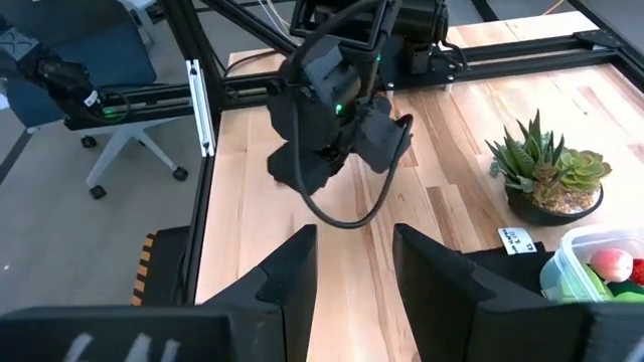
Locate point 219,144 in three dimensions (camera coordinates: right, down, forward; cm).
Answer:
(-18.2, -6.2, 54.7)

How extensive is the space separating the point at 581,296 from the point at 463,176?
8.44 inches

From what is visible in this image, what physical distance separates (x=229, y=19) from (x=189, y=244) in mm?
326

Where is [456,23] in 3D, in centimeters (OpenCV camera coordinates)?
(93.0, -114.7, 235.9)

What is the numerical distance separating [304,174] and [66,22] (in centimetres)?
159.7

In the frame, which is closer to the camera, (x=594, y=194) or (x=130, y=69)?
(x=594, y=194)

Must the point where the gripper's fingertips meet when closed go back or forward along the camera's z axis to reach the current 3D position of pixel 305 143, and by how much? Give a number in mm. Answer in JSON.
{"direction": "forward", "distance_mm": 179}

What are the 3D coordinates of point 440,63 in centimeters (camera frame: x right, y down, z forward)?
(20.3, -21.3, 59.0)

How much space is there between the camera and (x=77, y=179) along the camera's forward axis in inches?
64.42

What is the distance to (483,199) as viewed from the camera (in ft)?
1.472

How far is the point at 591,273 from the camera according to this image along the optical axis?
333 millimetres

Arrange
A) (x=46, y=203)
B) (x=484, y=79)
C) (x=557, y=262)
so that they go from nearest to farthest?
(x=557, y=262), (x=484, y=79), (x=46, y=203)

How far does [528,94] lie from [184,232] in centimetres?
131.3

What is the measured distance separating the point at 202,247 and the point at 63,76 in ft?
1.241

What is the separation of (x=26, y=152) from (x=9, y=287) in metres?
0.840

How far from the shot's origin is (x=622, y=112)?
528 mm

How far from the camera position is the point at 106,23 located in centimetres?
138.8

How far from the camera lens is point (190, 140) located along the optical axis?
1.751 metres

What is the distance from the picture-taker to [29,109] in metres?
1.141

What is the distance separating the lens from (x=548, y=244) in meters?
0.400

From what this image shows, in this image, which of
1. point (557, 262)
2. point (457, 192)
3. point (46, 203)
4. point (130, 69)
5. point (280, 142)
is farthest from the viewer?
point (46, 203)

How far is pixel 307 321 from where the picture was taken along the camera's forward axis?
8.4 cm

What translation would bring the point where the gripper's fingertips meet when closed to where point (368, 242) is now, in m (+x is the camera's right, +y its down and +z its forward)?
(0.042, 0.061, 0.313)

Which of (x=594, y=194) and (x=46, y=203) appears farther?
(x=46, y=203)

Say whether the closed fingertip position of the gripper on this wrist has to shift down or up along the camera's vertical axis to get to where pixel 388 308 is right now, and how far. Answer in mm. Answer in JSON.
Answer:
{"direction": "down", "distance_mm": 127}

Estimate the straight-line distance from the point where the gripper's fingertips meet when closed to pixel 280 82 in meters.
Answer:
0.179

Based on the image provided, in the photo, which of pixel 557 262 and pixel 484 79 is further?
pixel 484 79
